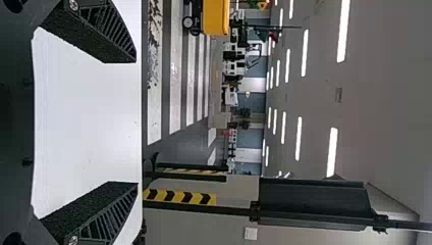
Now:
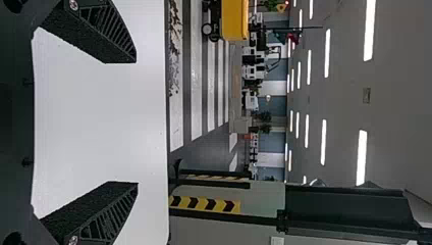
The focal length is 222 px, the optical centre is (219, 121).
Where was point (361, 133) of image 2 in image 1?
[332, 130]
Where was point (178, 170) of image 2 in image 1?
[155, 164]
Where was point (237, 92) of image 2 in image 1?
[217, 87]
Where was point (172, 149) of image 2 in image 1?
[149, 142]
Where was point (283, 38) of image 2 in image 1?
[264, 36]
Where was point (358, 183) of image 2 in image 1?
[326, 176]
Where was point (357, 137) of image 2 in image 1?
[328, 134]
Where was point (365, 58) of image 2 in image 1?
[338, 60]
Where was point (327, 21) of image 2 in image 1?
[306, 22]
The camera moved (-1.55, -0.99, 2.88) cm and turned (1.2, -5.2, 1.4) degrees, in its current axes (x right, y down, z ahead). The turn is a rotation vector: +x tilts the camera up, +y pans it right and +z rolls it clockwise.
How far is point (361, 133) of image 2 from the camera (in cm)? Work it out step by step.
Same point in image 1: (332, 130)
Lens distortion: small
Corrected for the turn = (332, 130) rotated by (-1.2, 5.2, -1.4) degrees = (359, 132)
Disparity in x = 359 − 361 = -2 px, too small to triangulate
Depth by eye ≈ 372.8 cm
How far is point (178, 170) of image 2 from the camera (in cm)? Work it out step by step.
Same point in image 1: (155, 164)
Lens distortion: small
Corrected for the turn = (155, 164) rotated by (-1.2, 5.2, -1.4) degrees = (177, 169)
Disparity in x = 177 − 178 = -1 px, too small to triangulate
Depth by eye ≈ 265.6 cm
